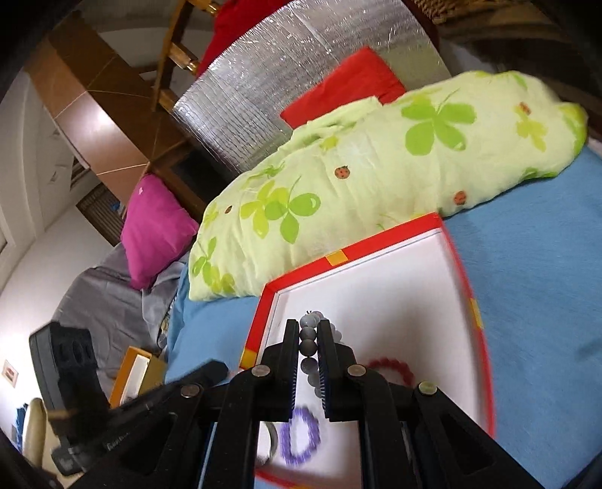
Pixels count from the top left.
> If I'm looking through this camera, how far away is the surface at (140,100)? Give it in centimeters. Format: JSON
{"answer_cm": 68.0}
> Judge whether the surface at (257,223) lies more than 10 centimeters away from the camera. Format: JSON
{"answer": true}
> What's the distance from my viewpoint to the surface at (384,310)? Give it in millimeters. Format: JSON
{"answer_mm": 225}
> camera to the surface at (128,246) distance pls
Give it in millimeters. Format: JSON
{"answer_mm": 750}
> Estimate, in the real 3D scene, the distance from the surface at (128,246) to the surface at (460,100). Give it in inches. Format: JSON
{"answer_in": 42.8}
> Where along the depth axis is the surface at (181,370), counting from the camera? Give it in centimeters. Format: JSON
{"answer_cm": 43.3}
